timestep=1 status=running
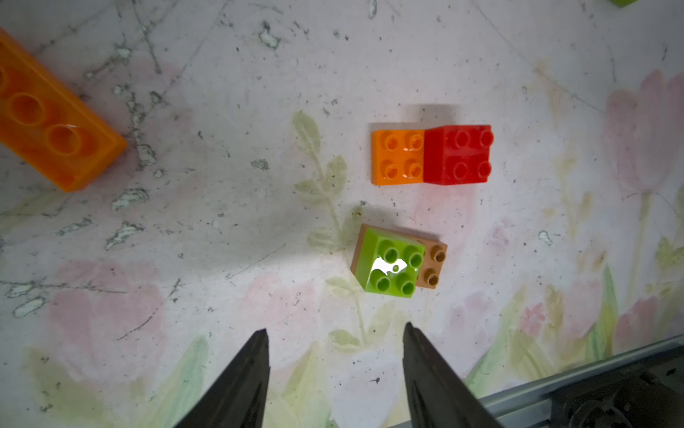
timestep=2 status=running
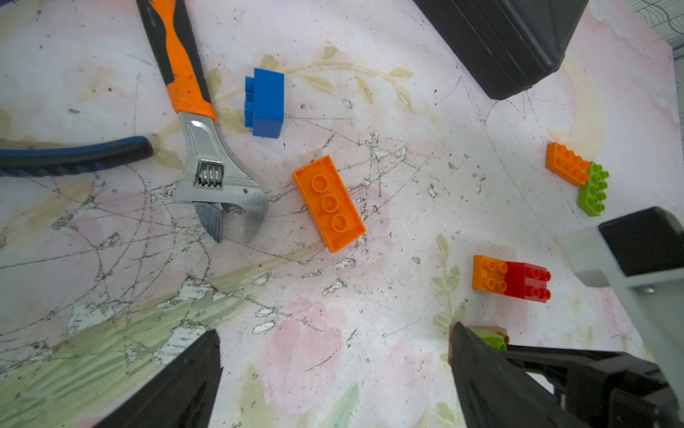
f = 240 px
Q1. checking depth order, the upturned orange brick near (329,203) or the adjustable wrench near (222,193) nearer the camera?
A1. the adjustable wrench

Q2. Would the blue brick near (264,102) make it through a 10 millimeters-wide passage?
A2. nope

